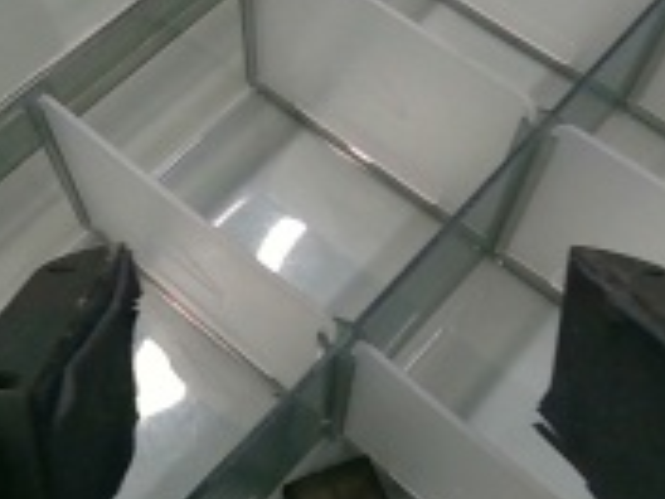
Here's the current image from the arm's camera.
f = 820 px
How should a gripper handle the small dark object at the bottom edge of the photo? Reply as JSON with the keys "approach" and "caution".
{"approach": "come down from above with the jaws open, then close gently", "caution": "avoid knocking the nearby panels"}
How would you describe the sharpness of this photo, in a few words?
Slightly blurry, low detail
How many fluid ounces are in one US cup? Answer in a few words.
Eight fluid ounces
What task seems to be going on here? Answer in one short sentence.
A gripper seems to be reaching into a compartmented container, perhaps to pick up or place an item.
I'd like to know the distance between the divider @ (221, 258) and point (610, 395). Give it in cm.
6.0
